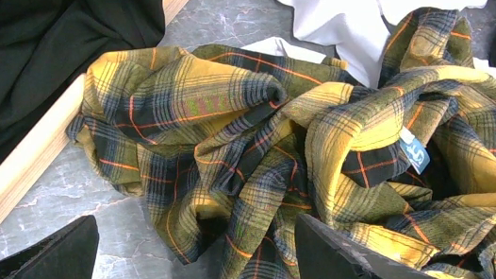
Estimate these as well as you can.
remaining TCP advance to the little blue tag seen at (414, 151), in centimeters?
10.0 cm
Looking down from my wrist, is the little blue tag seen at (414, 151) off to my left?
no
